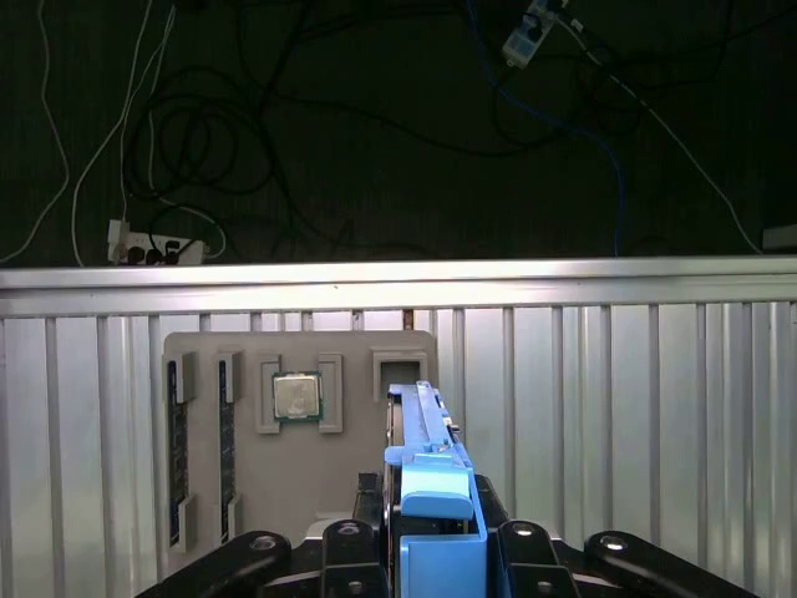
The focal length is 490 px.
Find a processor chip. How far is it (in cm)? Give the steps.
Position in the image: (297, 389)
Edge pixels: (297, 373), (297, 420)
Size in pixels = 420 − 373 = 47 px
Actual size ≈ 3.6 cm
Depth = focal length × actual size ÷ size in pixels = 490 × 3.6 ÷ 47 = 37.5 cm
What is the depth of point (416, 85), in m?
1.219
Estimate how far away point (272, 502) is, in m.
0.380
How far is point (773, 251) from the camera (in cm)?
124.4
